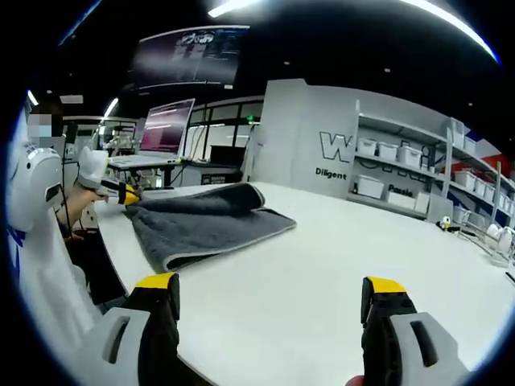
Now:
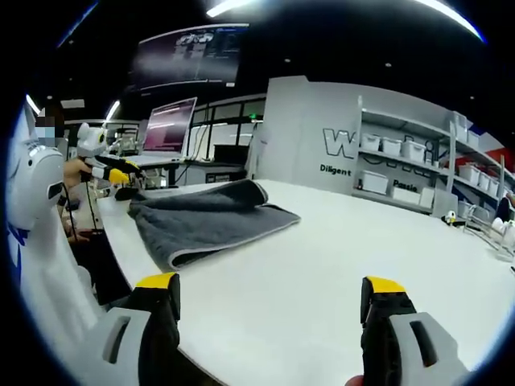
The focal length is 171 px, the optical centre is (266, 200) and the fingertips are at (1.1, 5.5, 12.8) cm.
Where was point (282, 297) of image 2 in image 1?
[277, 302]
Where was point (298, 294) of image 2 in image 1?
[294, 299]
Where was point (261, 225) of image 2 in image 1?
[256, 229]
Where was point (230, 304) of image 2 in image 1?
[226, 307]
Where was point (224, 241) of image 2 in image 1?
[219, 246]
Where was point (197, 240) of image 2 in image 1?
[192, 243]
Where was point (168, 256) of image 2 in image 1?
[163, 260]
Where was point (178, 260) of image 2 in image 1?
[173, 263]
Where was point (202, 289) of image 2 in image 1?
[198, 291]
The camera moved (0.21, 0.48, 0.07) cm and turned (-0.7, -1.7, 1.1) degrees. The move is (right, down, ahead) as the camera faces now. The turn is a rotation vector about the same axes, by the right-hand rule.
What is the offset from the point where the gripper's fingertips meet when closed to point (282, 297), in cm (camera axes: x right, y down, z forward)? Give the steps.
In image 1: (277, 302)
Lens distortion: too large to triangulate
Estimated depth ~ 17.8 cm
Right of the camera ~ 1.9 cm
Down from the camera ~ 11.6 cm
From the fingertips = (right, down, depth) - fingertips = (1.9, 11.6, 17.8) - (1.1, 5.5, 12.8) = (0.8, 6.1, 5.0) cm
Would closing now pinch that exact spot? no
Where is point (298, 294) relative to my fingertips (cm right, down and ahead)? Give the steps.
In image 1: (294, 299)
Lens distortion: too large to triangulate
Estimated depth ~ 18.5 cm
Right of the camera ~ 4.0 cm
Down from the camera ~ 11.7 cm
From the fingertips = (right, down, depth) - fingertips = (4.0, 11.7, 18.5) - (1.1, 5.5, 12.8) = (2.9, 6.2, 5.7) cm
Would closing now pinch that exact spot? no
